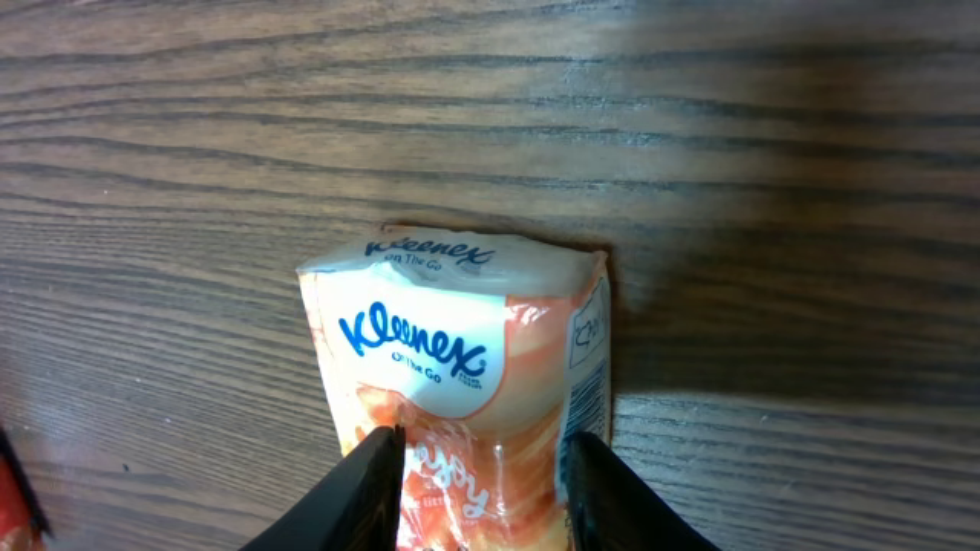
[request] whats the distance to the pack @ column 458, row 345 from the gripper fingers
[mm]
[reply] 27
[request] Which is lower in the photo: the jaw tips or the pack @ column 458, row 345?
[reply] the jaw tips
